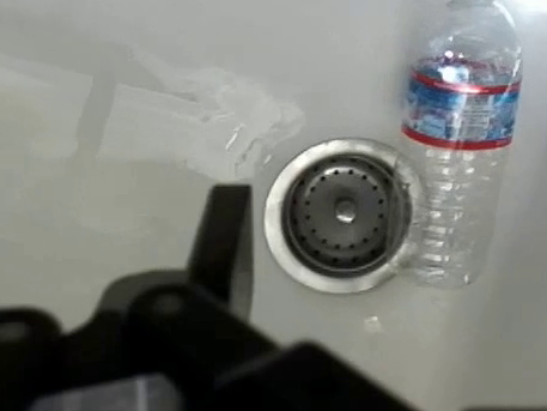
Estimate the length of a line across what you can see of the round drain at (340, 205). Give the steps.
True size ≈ 10.9 cm
Edges: (335, 291), (344, 139)
Apparent size = √((344 − 335)² + (291 − 139)²) = 152 px
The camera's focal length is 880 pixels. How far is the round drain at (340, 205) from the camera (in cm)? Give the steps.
Depth = focal length × true size ÷ apparent size = 880 × 10.9 ÷ 152 = 63.1 cm
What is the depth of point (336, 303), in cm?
61.6
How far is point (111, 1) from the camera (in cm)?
54.0
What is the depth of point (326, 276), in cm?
60.9
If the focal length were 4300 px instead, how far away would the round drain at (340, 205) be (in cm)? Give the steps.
Depth = focal length × true size ÷ apparent size = 4300 × 10.9 ÷ 152 = 308.4 cm
